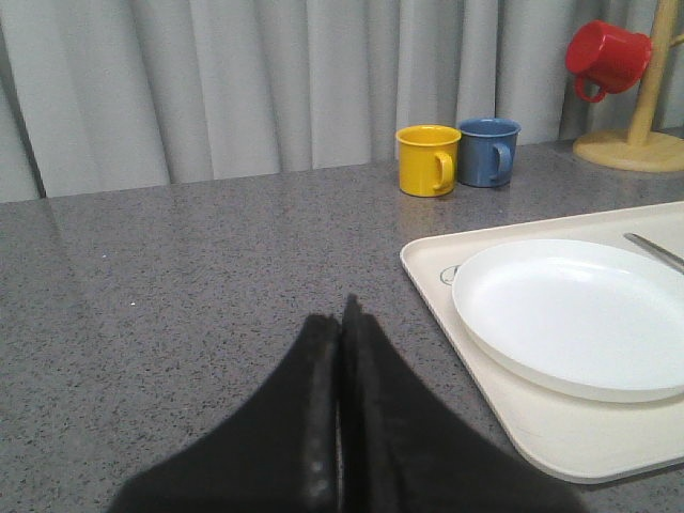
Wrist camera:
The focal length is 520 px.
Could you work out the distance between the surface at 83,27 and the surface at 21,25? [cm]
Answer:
6.5
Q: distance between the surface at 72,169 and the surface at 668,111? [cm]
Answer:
85.8
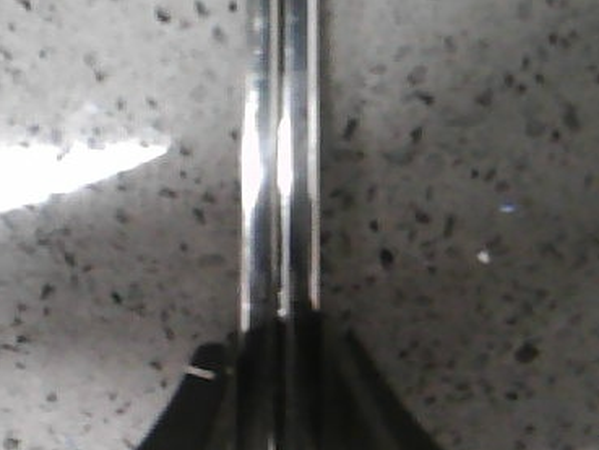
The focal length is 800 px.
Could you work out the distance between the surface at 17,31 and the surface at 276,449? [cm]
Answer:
7.4
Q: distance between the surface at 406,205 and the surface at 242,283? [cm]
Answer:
2.7
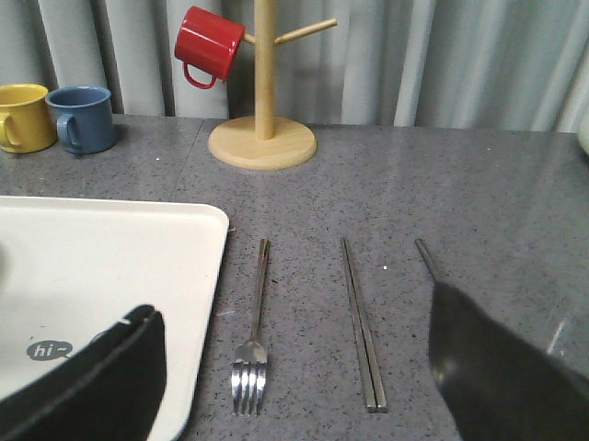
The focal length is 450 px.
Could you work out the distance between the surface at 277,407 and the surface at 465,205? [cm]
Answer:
33.0
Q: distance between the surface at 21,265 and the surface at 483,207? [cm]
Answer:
47.5
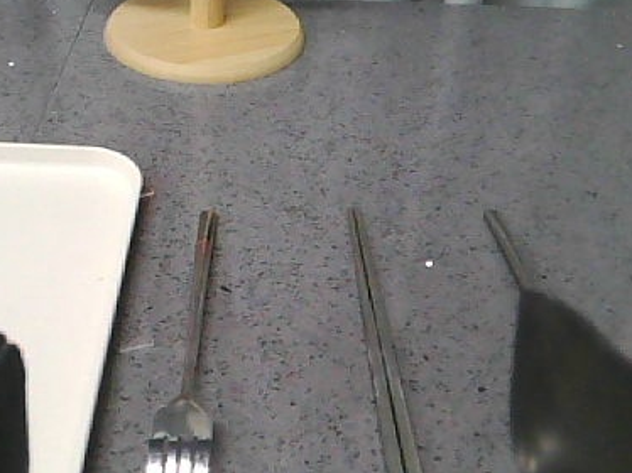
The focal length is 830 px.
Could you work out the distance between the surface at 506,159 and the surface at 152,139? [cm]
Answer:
21.6
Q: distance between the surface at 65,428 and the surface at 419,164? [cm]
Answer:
26.2
